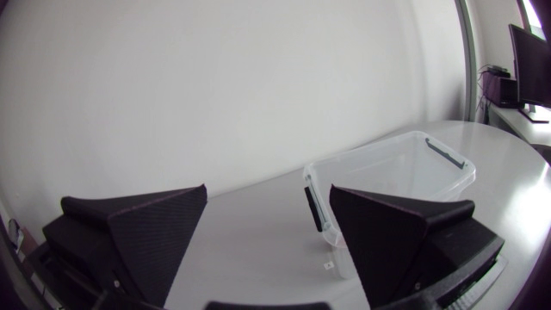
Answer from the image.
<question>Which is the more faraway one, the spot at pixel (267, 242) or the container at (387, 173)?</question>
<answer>spot at pixel (267, 242)</answer>
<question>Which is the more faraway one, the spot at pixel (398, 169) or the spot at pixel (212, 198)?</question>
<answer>spot at pixel (212, 198)</answer>
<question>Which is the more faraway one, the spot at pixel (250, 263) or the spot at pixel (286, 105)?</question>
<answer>spot at pixel (286, 105)</answer>
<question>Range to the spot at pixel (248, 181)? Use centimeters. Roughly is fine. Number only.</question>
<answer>66</answer>
